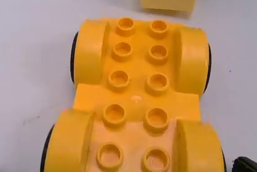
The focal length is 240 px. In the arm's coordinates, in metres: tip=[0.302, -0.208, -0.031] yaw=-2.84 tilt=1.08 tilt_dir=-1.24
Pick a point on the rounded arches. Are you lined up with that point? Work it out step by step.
Rounded arches: at (200, 171)
Going straight down, the gripper lands at: (115, 171)
Offset right in the picture: about 0.027 m
Offset up in the picture: about -0.006 m
Picture right, in the arm's axes = (cos(yaw), sin(yaw)) = (cos(-2.84), sin(-2.84)) = (-0.955, -0.297)
Picture up, in the arm's axes = (-sin(yaw), cos(yaw)) = (0.297, -0.955)
Move = offset right * picture right + offset up * picture up = 0.027 * (-0.955, -0.297) + (-0.006) * (0.297, -0.955) = (-0.028, -0.002) m
Target = tip + move = (0.302, -0.208) + (-0.028, -0.002) = (0.274, -0.210) m
Length of the move = sqrt((-0.028)^2 + (-0.002)^2) = 0.028 m
Lined up (within 0.02 m)? 0.028 >= 0.02, so no
